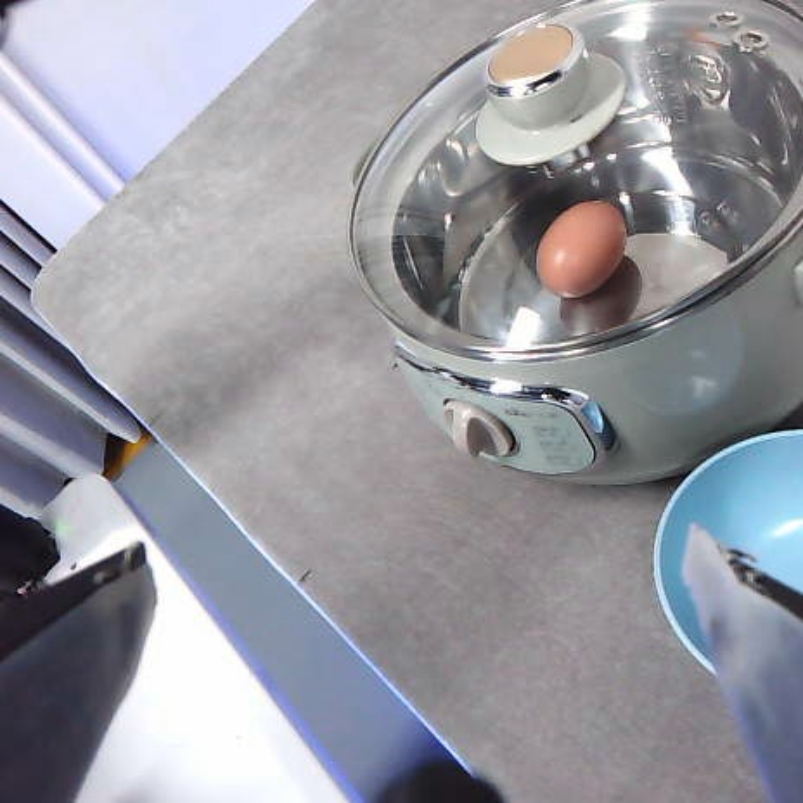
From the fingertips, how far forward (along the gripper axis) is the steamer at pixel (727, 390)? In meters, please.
0.209 meters

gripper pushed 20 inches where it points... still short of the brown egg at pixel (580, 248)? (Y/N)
N

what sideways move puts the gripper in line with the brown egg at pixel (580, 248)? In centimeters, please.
8.1 centimeters to the right

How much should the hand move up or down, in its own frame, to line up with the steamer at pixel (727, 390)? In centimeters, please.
4.3 centimeters down

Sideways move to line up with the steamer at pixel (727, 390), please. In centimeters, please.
13.2 centimeters to the right

